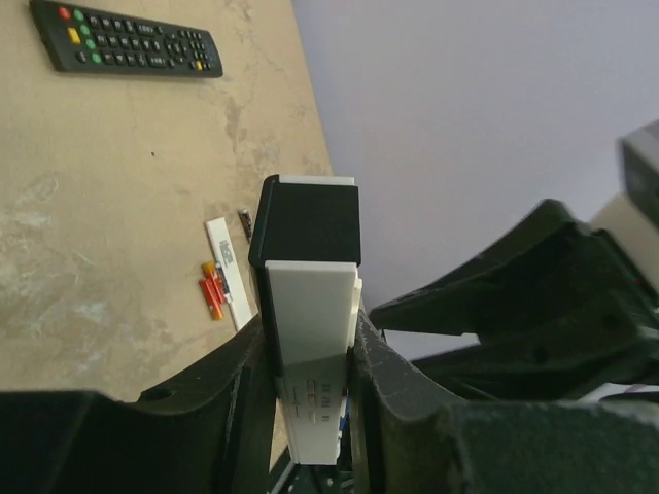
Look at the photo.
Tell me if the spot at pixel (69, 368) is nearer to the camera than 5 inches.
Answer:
no
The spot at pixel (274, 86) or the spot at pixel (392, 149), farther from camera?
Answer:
spot at pixel (392, 149)
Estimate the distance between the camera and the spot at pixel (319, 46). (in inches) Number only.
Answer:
29.7
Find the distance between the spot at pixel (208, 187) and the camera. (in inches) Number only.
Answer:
16.4
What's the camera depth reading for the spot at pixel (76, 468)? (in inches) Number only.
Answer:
1.3
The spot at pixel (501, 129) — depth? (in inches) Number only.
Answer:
26.9
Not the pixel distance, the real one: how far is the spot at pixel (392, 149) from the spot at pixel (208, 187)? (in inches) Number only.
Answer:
17.0
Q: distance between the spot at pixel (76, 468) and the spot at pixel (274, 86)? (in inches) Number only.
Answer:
24.4
